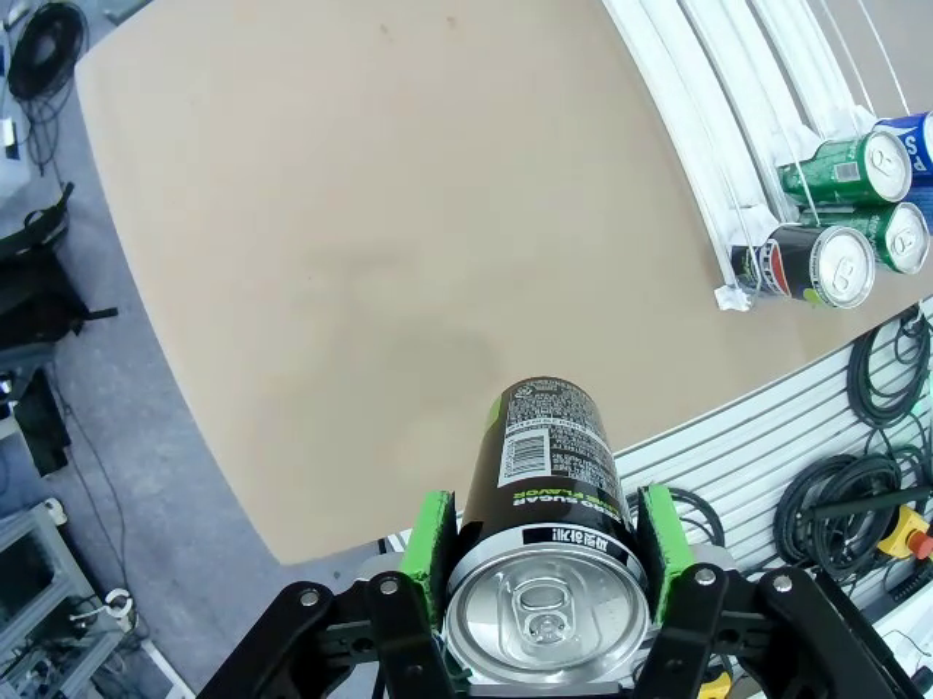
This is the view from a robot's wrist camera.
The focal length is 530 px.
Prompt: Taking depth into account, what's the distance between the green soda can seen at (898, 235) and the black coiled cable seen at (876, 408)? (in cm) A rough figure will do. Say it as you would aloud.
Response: forty-five centimetres

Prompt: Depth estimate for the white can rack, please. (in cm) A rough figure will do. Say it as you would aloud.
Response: thirty-eight centimetres

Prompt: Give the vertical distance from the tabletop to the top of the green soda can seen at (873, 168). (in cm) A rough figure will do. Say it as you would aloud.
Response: fourteen centimetres

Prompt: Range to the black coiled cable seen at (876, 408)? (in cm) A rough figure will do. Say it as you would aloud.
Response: fifty-eight centimetres

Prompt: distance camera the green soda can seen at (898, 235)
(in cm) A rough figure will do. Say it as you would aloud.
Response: twenty-seven centimetres

